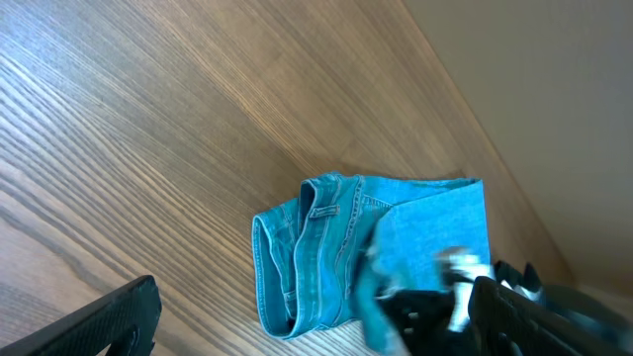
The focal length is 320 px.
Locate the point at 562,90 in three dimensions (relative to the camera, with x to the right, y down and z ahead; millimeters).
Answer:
(419, -151, 542)

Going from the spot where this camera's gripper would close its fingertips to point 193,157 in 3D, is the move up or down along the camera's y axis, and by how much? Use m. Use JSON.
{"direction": "up", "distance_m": 0.058}

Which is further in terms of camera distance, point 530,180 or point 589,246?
point 589,246

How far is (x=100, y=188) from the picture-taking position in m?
0.31

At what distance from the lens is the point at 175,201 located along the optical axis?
0.35 meters

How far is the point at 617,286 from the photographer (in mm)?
874

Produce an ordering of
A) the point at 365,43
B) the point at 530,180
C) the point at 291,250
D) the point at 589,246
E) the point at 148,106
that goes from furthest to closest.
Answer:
the point at 589,246
the point at 530,180
the point at 365,43
the point at 291,250
the point at 148,106

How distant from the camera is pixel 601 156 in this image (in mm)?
599

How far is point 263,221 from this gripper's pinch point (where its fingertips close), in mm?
299

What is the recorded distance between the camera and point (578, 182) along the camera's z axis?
675mm

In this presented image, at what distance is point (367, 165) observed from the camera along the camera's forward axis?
506mm

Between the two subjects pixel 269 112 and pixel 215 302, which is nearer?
pixel 215 302

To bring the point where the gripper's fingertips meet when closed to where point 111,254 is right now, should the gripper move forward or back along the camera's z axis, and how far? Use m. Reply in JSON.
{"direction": "forward", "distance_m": 0.218}

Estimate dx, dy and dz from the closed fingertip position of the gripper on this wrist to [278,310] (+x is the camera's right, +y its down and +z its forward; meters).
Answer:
(-0.047, 0.129, 0.302)

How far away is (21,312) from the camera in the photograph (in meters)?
0.28

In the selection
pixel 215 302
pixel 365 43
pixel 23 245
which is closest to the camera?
pixel 23 245

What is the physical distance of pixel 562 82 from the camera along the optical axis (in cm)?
53.2

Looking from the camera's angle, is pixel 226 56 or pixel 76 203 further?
pixel 226 56

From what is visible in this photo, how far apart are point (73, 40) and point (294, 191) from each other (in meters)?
0.28

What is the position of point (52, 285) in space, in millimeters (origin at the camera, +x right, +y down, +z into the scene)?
(-240, 96, 288)

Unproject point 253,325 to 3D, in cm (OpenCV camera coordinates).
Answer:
(-7.8, 18.0, 39.2)

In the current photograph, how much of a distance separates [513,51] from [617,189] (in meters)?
0.37

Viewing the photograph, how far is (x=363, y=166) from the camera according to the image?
0.50m

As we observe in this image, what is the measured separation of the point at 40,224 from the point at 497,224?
2.584 feet

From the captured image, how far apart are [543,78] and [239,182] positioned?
1.760 ft

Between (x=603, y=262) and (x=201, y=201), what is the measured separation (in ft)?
3.32

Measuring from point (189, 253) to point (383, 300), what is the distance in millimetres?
237
